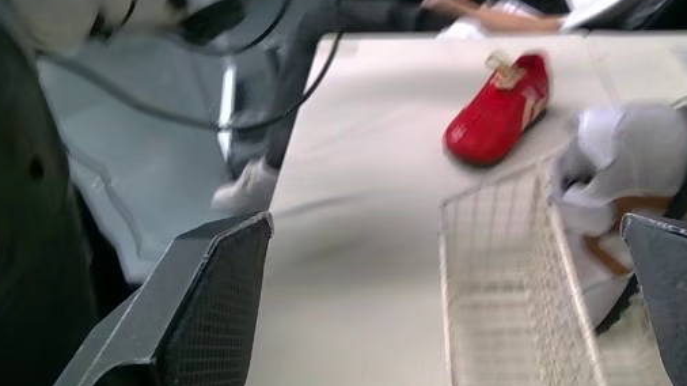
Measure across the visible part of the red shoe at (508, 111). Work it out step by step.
Actual size ~ 6.5 cm
Endpoints: (478, 94), (531, 125)
Apparent size = sqrt((531 - 478)**2 + (125 - 94)**2) = 61 px
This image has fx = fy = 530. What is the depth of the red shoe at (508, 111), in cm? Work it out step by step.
Distance = focal length * actual size / apparent size = 530 * 6.5 / 61 = 56.5 cm
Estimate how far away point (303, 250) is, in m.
0.466
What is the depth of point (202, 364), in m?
0.069
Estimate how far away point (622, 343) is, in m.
0.386
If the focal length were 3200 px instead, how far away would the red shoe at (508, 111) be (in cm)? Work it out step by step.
Distance = focal length * actual size / apparent size = 3200 * 6.5 / 61 = 341.0 cm
